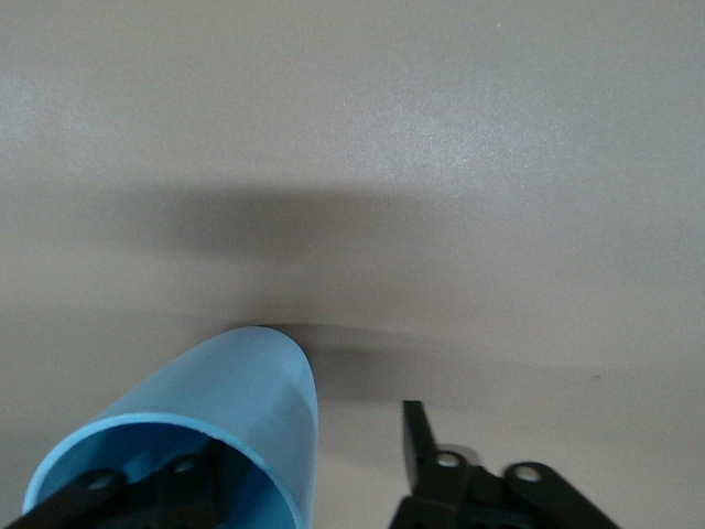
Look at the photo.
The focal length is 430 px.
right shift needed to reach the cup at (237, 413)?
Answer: No
